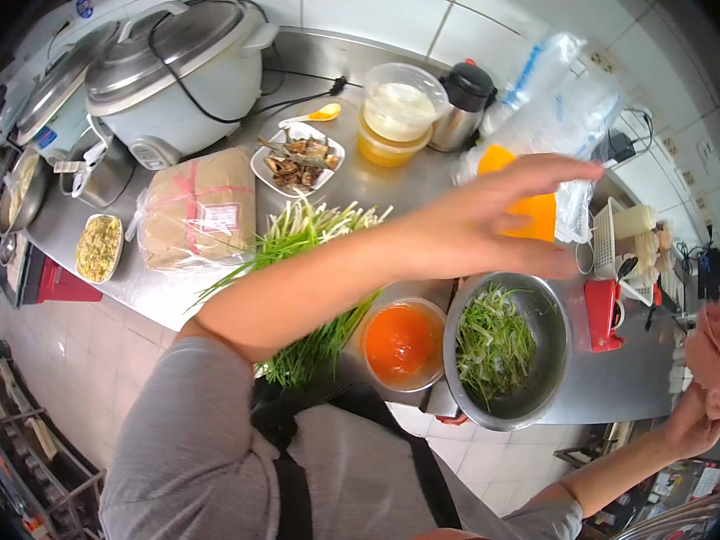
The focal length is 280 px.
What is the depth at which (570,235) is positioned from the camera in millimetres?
501

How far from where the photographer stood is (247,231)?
0.429m

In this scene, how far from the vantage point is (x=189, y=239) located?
0.396m

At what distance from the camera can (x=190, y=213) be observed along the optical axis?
0.392m

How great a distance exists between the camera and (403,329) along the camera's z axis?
47.8 cm

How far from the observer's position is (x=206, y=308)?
0.236 m

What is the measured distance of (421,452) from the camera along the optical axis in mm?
268

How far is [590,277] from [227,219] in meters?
0.906

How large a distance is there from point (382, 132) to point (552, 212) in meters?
0.315

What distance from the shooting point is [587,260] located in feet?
1.972

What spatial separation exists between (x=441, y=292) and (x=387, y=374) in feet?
0.601

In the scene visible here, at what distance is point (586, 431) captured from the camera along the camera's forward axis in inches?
53.47

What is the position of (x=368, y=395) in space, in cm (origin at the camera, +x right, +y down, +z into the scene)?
(1.0, 15.4, 31.6)

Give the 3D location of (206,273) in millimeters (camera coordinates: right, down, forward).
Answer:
(-288, 4, 465)

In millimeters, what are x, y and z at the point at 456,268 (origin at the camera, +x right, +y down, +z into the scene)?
(54, -1, 149)

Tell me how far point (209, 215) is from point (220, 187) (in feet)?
0.179
